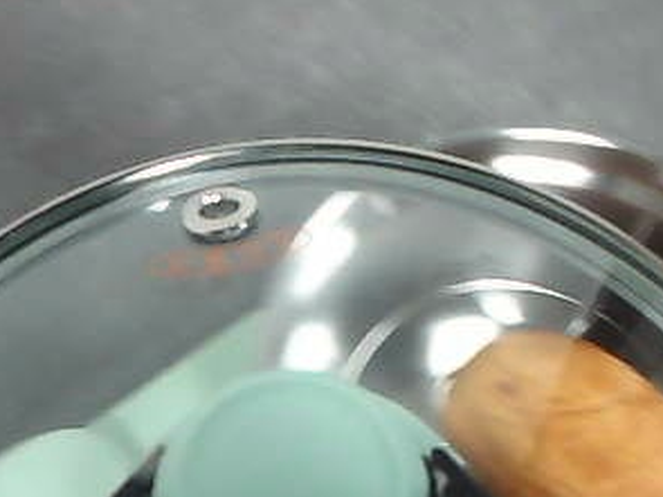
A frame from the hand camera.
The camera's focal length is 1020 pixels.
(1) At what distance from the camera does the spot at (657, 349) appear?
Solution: ~16.6 centimetres
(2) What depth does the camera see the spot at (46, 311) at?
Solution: ~17.5 centimetres
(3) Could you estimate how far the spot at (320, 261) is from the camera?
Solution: ~18.0 centimetres
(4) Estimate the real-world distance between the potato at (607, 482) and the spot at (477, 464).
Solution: ~2.1 centimetres
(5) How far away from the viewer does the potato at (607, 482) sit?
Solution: ~16.5 centimetres
